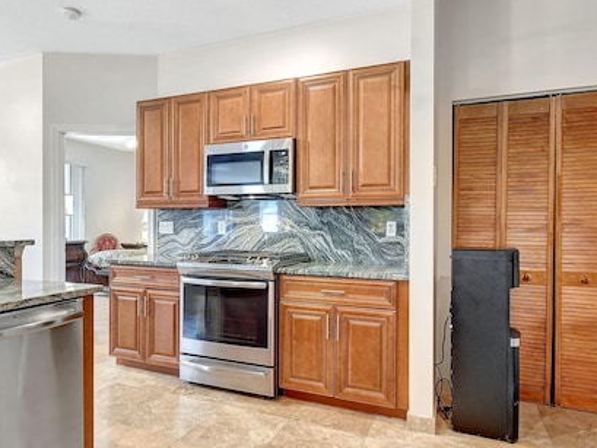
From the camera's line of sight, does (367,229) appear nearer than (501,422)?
No

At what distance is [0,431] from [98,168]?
683 cm

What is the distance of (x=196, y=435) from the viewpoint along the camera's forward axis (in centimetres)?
252

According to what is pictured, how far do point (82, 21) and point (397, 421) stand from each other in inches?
144

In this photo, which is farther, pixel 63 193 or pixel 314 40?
pixel 63 193

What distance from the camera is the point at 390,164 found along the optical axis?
2890 mm

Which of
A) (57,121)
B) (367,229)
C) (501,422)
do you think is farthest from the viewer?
(57,121)

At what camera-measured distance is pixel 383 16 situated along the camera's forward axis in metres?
3.25

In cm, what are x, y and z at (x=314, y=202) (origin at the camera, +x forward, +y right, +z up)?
(315, 11, 16)

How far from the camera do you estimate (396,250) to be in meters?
3.25

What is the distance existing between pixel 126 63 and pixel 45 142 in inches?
41.6

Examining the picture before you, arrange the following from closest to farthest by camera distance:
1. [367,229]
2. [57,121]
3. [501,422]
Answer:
1. [501,422]
2. [367,229]
3. [57,121]

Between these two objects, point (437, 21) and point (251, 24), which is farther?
point (251, 24)

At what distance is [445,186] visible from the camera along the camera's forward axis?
10.2ft

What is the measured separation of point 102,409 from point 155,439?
0.61m

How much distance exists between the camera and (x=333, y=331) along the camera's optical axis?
2.83 m

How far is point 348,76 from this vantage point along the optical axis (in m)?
3.00

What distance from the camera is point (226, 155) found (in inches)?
132

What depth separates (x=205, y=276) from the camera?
3.13 meters

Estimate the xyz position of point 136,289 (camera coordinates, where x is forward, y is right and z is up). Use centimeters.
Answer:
(345, -129, -52)

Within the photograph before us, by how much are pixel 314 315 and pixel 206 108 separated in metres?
1.84

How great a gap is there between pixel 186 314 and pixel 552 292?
8.09ft

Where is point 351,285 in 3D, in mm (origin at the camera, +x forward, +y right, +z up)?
(2786, 321, -379)
